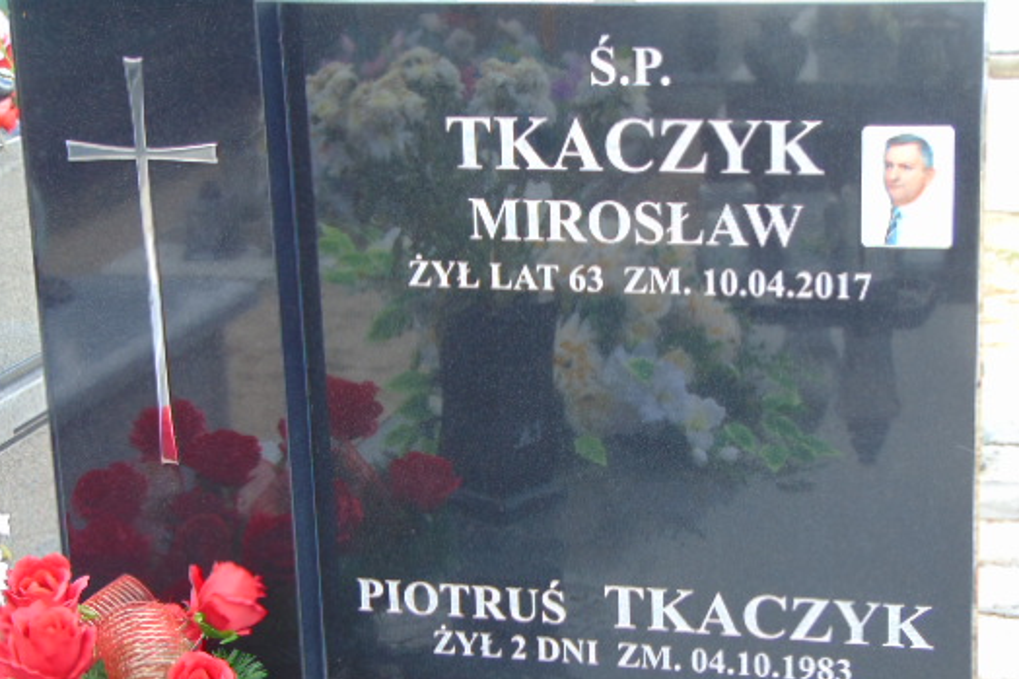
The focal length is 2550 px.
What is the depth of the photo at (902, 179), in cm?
246.7
